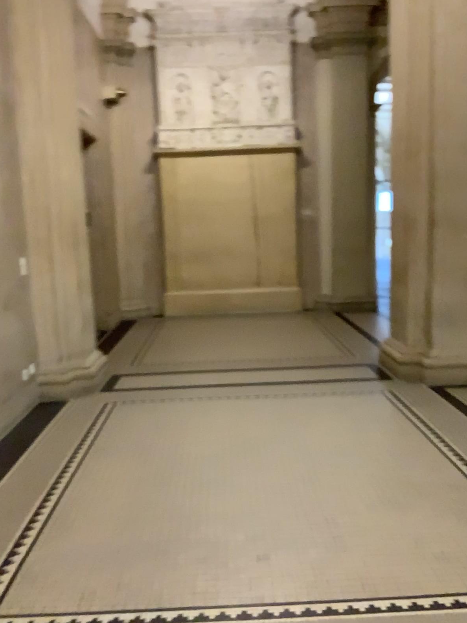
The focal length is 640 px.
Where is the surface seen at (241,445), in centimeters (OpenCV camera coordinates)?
(6, 87, 414)

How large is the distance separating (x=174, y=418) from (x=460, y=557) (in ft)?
8.20

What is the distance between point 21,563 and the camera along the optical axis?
2.78 meters

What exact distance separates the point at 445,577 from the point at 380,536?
0.39 metres

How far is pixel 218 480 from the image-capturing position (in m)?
3.58

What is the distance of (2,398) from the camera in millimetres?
4625

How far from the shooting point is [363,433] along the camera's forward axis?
428 centimetres

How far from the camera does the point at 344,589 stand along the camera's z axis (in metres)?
2.47

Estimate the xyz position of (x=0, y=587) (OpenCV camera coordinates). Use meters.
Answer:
(-0.96, 1.13, 2.60)

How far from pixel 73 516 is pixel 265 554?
3.43 ft

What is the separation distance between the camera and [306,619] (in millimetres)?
2310

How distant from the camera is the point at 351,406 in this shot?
4.90 metres

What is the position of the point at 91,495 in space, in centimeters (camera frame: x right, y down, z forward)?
(-77, 100, 344)

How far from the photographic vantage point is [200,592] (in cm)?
250

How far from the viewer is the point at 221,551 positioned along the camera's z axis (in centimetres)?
280
